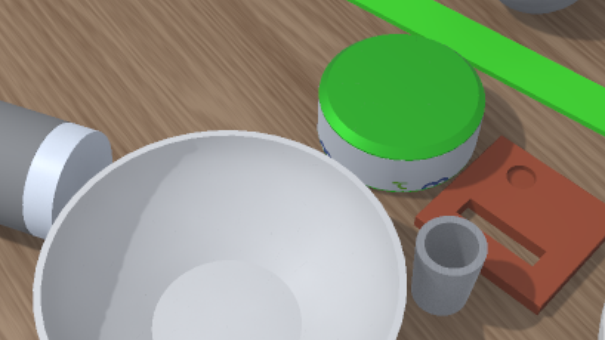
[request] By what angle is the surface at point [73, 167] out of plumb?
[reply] 1°
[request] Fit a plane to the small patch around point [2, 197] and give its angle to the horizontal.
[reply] 63°
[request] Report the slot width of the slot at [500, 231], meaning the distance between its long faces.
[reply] 1.2 cm
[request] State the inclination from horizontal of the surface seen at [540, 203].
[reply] 0°
